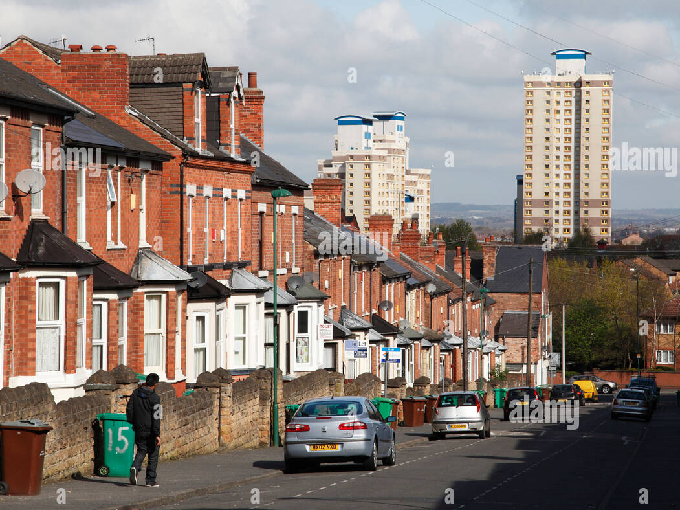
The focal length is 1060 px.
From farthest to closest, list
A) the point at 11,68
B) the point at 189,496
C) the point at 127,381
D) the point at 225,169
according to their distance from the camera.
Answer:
the point at 225,169
the point at 11,68
the point at 127,381
the point at 189,496

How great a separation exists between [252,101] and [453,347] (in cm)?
3163

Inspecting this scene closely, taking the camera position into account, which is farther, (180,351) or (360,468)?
(180,351)

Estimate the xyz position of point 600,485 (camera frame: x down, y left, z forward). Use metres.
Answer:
(4.07, -4.60, 18.70)

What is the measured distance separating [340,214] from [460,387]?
13.8 m

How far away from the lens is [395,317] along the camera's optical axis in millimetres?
57259

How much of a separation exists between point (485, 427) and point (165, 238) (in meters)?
11.9

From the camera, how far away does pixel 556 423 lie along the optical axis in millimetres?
46446

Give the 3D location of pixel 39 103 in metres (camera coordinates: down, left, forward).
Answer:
(-2.97, 5.88, 20.98)

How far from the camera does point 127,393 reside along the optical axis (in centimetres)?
1934

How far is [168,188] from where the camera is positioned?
1146 inches

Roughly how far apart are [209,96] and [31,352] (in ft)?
45.7

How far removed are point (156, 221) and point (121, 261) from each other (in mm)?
2499

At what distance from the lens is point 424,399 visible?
4299cm

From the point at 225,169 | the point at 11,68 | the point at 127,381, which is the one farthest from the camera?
the point at 225,169

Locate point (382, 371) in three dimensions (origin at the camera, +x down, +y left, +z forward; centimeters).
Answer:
(566, -208, 5173)

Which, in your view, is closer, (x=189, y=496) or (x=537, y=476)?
(x=189, y=496)

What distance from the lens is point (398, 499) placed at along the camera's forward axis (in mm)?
15444

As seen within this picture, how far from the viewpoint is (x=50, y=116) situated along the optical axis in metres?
22.2

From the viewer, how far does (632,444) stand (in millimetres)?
32167

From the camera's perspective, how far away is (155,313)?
89.2ft

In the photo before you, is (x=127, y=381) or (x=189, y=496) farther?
(x=127, y=381)

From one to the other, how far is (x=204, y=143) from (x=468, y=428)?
11.8 metres
